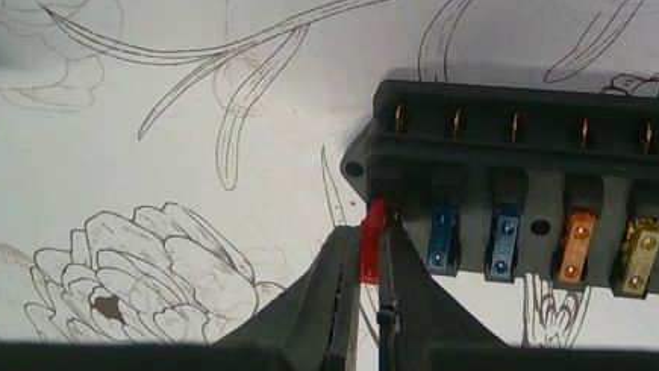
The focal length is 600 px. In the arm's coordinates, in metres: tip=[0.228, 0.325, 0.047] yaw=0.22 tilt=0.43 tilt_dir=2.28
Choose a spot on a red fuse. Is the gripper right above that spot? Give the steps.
Red fuse: pixel (373, 226)
Spot straight below the gripper: (374, 191)
Error right in the picture ≈ 0.006 m
Error up in the picture ≈ 0.007 m (measured in the arm's xy plane; from this camera angle, the point appears below the landing spot)
Picture right, in the arm's axes = (cos(yaw), sin(yaw)) = (cos(0.22), sin(0.22)) = (0.976, 0.218)
Picture up, in the arm's axes = (-sin(yaw), cos(yaw)) = (-0.218, 0.976)
Move = error right × picture right + error up × picture up = 0.006 × (0.976, 0.218) + 0.007 × (-0.218, 0.976) = (0.004, 0.008) m
Target = tip + move = (0.228, 0.325) + (0.004, 0.008) = (0.232, 0.333) m
Distance to move = √(0.004² + 0.008²) = 0.009 m
Lined up (within 0.02 m)? 0.009 < 0.02, so yes
